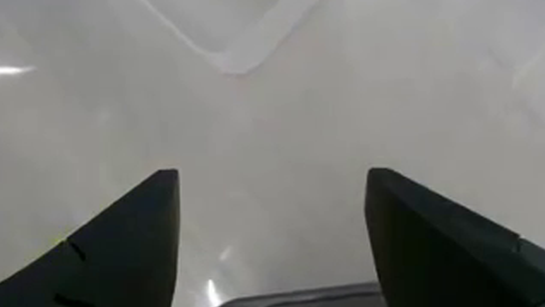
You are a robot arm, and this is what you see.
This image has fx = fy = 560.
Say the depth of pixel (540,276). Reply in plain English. Judging by eye, pixel (540,276) is 69 mm from the camera.
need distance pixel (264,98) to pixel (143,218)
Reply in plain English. In the real scene, pixel (264,98) and pixel (143,218) are separated by 260 mm, point to point.
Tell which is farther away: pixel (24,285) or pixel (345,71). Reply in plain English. Out of pixel (24,285) and pixel (345,71), the one further from the camera is pixel (345,71).
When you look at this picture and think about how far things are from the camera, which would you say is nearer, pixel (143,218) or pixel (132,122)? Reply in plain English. When pixel (143,218) and pixel (132,122) are compared by distance to the camera, the closer is pixel (143,218).
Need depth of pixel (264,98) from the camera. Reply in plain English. Looking through the camera, pixel (264,98) is about 339 mm away.
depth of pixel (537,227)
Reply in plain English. The range from the camera to pixel (537,227) is 312 mm.
